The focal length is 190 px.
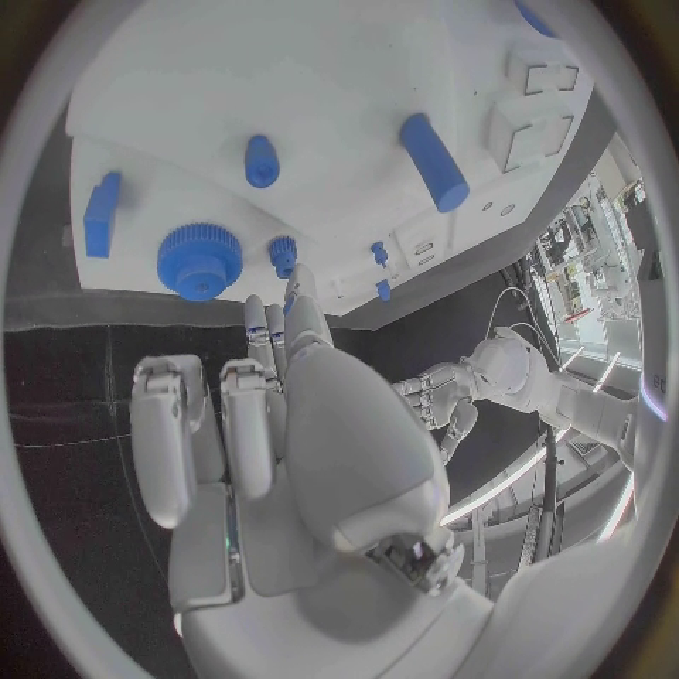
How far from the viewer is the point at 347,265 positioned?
0.184 meters

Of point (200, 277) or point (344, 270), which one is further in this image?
point (344, 270)

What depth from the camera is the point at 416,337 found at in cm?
90.6

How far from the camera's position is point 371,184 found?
0.095 meters

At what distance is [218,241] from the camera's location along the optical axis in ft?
0.281

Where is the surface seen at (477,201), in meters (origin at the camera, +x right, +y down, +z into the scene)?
(0.133, -0.101, 0.128)

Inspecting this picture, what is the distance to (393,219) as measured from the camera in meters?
0.133

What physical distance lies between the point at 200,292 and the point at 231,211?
0.044m

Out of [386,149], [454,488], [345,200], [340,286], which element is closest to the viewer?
[386,149]

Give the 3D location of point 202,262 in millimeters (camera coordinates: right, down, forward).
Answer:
(-71, -34, 87)

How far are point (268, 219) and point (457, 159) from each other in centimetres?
12.2

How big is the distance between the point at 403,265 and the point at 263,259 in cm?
17.3

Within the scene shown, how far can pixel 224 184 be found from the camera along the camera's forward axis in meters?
0.067

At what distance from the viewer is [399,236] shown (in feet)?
0.527

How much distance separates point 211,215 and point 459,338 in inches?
39.96

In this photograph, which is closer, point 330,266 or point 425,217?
point 425,217

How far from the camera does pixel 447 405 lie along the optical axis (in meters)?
0.272

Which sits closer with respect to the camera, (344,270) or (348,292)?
(344,270)

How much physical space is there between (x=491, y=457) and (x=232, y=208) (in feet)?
4.572

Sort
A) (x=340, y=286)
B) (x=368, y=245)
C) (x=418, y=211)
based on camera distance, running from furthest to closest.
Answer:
(x=340, y=286) > (x=368, y=245) > (x=418, y=211)

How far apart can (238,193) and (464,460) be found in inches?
50.73

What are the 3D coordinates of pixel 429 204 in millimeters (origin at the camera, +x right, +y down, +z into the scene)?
(75, -83, 123)

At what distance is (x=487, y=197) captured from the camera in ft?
0.405
